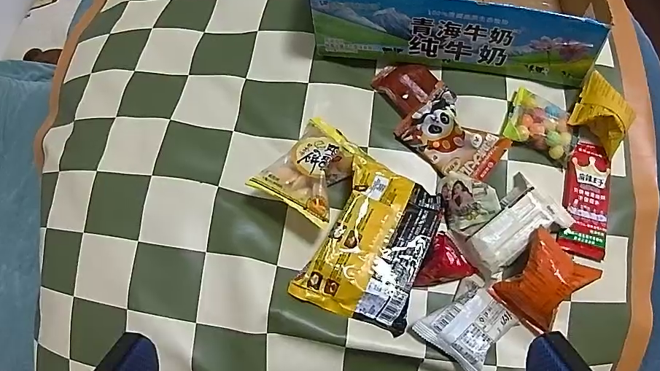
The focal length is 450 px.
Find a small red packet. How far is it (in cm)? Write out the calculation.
Position in the image: (441, 267)
Endpoints: (413, 286), (458, 250)
Size in the image = √((458 - 413)² + (286 - 250)²) = 58 px
Physical size ≈ 6.9 cm
Distance from the camera = focal length × physical size / size in the image = 450 × 6.9 / 58 = 53.5 cm
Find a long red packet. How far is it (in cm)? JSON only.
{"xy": [587, 202], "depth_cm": 54.4}
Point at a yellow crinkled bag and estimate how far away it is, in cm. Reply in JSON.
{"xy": [602, 107], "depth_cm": 52.6}
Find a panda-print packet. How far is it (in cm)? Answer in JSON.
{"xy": [441, 129], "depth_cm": 56.1}
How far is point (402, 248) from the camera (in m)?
0.516
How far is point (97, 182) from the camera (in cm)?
54.1
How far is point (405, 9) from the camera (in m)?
0.506
